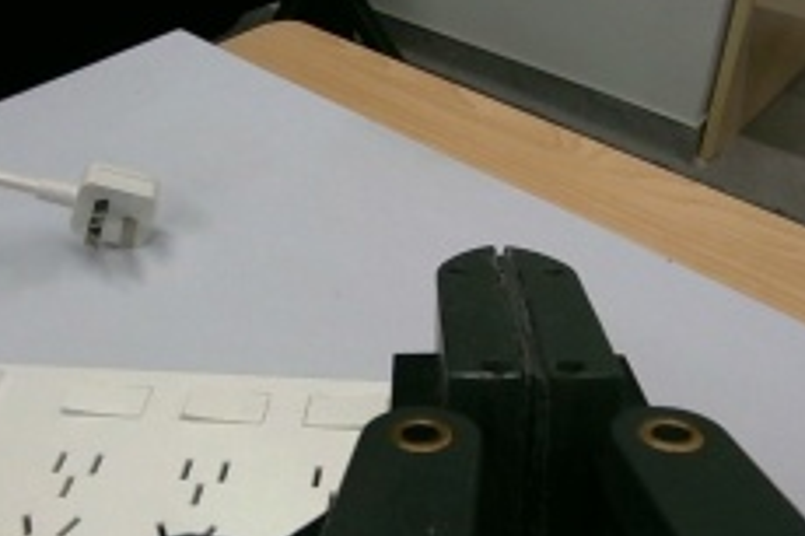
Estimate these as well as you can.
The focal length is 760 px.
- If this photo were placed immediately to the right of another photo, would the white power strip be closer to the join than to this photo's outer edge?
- Yes.
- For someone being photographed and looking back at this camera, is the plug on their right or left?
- Right.
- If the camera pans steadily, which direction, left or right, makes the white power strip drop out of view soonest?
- Right.
